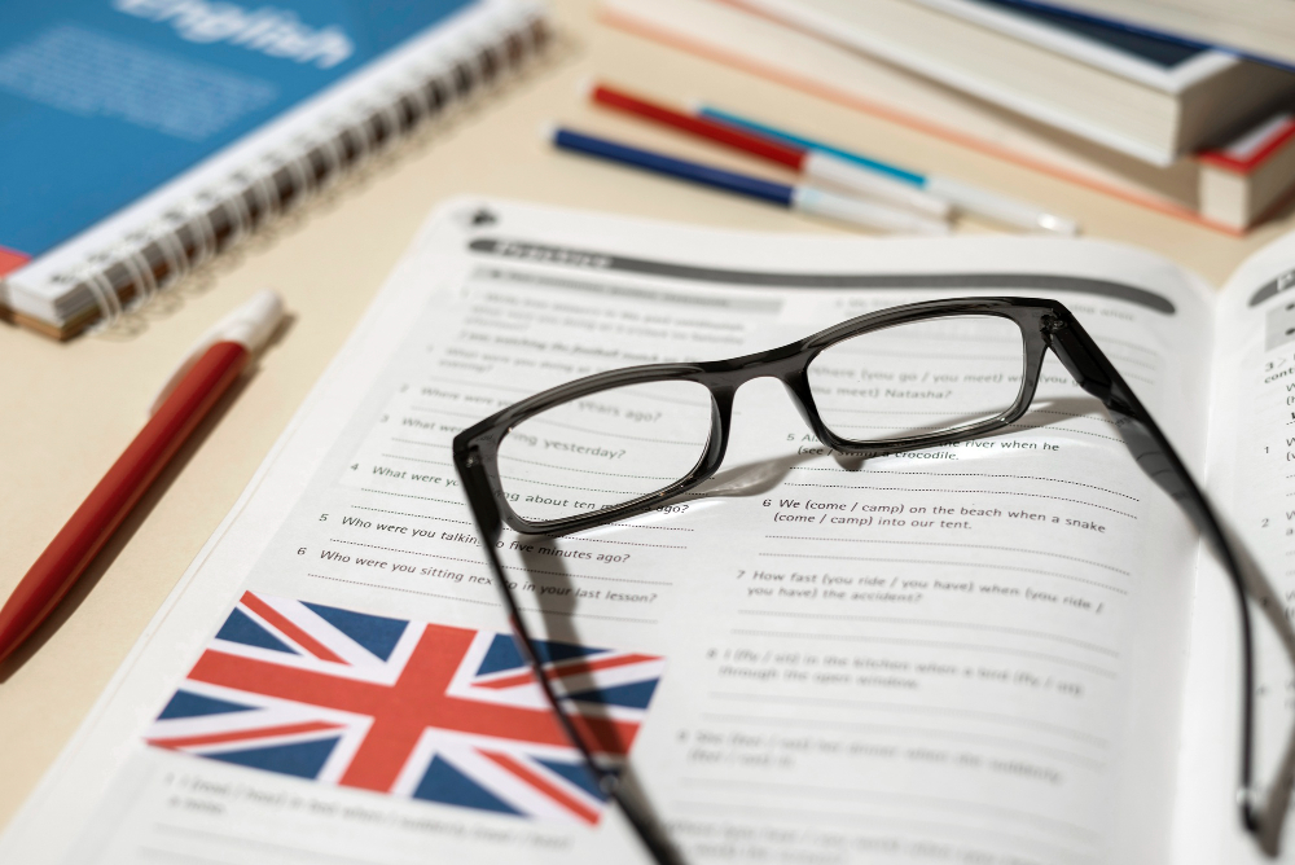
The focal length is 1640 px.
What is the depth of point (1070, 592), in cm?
37.8
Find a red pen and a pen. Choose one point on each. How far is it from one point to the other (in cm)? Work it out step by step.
Red pen: at (778, 154), depth ~ 52.3 cm
Pen: at (756, 187), depth ~ 51.3 cm
Offset across the image ~ 1.4 cm
Depth offset = 52.3 - 51.3 = 1.0 cm
Distance = sqrt(offset across the image**2 + depth offset**2) = sqrt(1.4**2 + 1.0**2) = 1.7 cm
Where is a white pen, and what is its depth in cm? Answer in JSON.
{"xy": [921, 181], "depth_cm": 50.4}
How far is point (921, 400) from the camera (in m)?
0.43
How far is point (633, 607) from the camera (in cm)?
38.6
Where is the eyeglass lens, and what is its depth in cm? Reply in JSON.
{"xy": [605, 448], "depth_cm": 42.2}
